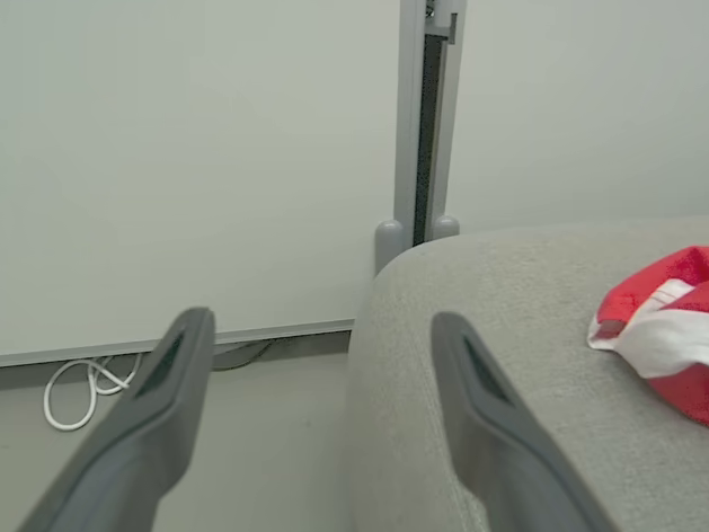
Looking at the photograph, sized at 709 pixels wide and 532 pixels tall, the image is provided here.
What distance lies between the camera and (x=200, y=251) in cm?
74.4

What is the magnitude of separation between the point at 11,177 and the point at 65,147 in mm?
80

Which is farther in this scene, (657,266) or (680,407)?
(657,266)

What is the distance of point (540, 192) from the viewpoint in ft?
2.575

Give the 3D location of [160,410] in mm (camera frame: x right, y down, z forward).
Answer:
(-28, 21, 78)

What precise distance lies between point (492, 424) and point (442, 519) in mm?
220

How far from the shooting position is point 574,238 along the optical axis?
46.5 cm

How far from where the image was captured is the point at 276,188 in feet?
2.359

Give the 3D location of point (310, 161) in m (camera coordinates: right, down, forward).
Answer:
(-0.057, -0.133, 0.709)

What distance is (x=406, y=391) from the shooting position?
0.355 m

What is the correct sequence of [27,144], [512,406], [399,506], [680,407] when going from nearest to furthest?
[512,406] → [680,407] → [399,506] → [27,144]

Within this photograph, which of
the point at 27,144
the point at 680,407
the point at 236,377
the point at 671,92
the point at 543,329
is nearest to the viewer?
the point at 680,407

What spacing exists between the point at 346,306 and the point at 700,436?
1.952 feet

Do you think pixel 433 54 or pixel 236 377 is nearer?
pixel 433 54

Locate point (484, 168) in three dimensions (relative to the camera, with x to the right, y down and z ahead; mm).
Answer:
(173, -131, 755)

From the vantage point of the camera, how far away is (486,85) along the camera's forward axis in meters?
0.696

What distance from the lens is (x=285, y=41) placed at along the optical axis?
2.083 feet

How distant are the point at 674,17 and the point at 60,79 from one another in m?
0.725

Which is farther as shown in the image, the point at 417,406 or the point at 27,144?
the point at 27,144

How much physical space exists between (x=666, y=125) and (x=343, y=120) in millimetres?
437

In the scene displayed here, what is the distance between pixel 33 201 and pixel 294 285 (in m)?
0.355

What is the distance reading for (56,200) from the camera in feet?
2.212

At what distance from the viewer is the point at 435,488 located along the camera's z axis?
0.284 meters
